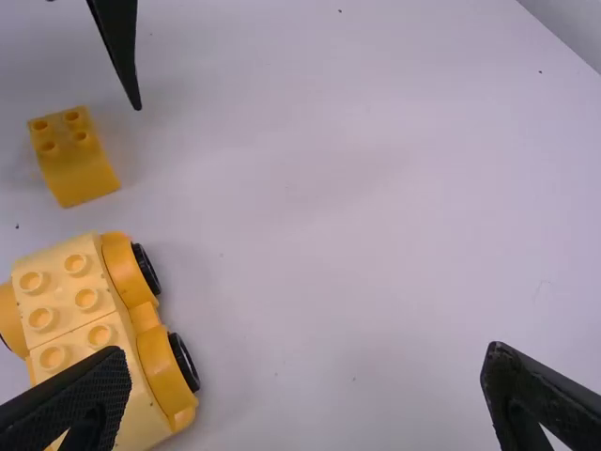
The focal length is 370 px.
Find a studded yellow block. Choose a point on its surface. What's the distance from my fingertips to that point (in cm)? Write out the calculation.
Where the fingertips would meet: at (304, 364), depth ≈ 9.5 cm
Studded yellow block: at (78, 173), depth ≈ 19.3 cm
Ahead = object depth - fingertip depth = 19.3 - 9.5 = 9.8 cm
Right of the fingertips ≈ -11.9 cm
Down from the fingertips ≈ -6.5 cm
Total distance = √(ahead² + right² + down²) = √(9.8² + (-11.9)² + (-6.5)²) = 16.7 cm
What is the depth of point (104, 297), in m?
0.141
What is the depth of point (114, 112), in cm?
23.7
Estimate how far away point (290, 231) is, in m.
0.208
